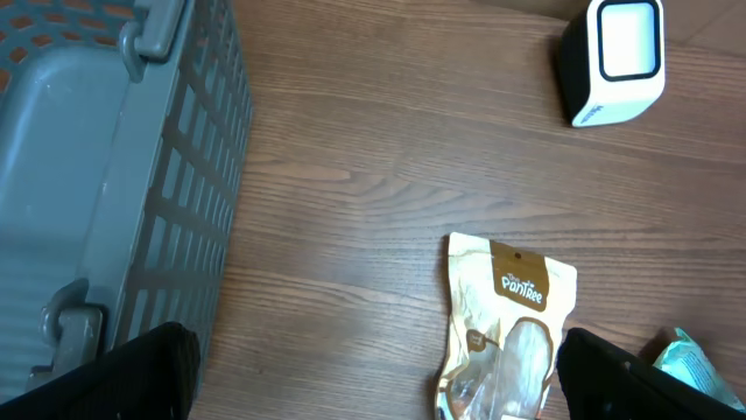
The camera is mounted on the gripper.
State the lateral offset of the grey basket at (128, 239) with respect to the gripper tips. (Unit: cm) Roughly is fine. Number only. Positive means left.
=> 10
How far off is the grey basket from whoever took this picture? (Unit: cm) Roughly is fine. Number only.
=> 15
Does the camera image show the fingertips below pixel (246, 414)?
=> no
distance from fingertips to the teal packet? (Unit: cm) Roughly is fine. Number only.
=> 44
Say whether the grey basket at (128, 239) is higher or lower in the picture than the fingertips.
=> higher
